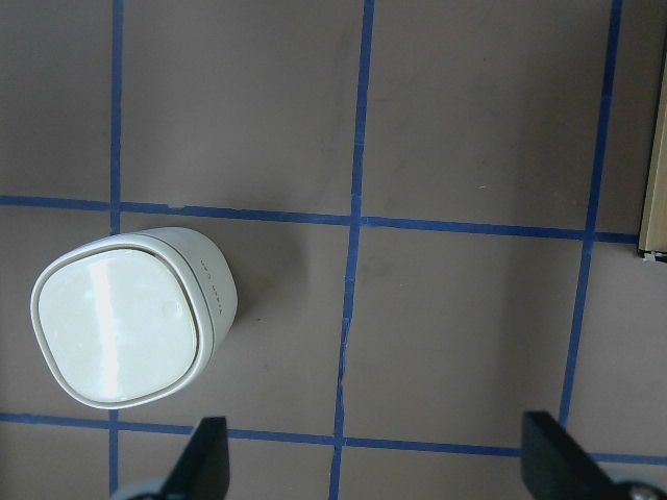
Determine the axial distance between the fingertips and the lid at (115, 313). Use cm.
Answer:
Around 20.3 cm forward.
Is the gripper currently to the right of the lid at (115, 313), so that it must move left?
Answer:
yes
